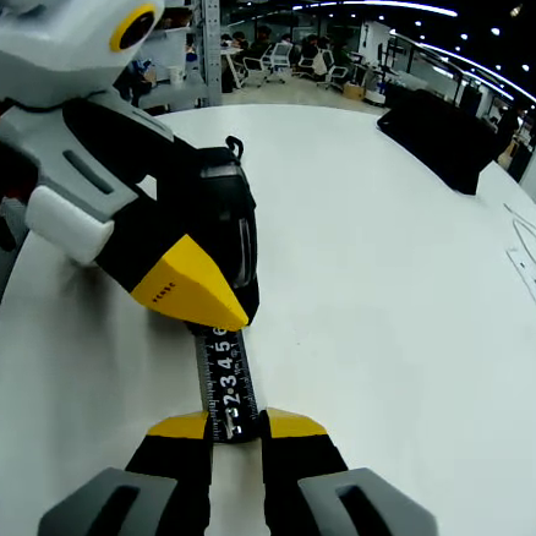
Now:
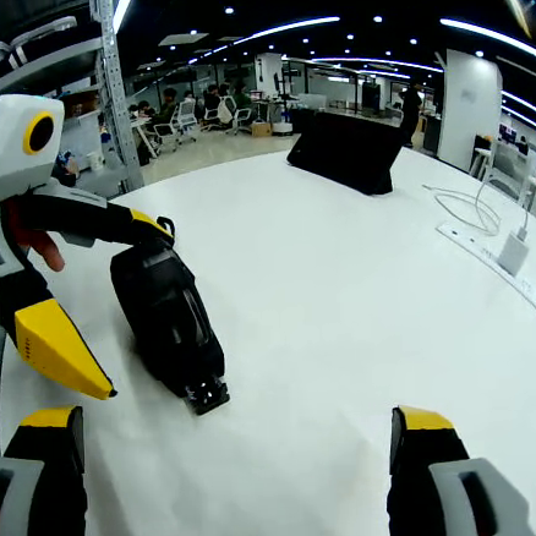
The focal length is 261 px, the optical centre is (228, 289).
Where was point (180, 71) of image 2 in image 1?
[282, 14]
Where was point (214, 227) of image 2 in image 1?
[286, 161]
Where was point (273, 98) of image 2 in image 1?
[373, 66]
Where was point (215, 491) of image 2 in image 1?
hidden
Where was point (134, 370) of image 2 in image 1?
hidden
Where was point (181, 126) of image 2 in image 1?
[272, 65]
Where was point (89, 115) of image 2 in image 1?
[178, 30]
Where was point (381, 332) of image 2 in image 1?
[427, 333]
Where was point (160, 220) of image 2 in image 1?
[230, 140]
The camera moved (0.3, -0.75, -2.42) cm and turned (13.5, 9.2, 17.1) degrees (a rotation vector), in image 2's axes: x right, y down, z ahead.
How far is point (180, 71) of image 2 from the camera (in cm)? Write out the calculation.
In image 1: (282, 14)
Lens distortion: too large to triangulate
Depth ≈ 449.6 cm
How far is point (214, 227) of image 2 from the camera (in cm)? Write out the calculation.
In image 1: (286, 161)
Lens distortion: too large to triangulate
Depth ≈ 32.9 cm
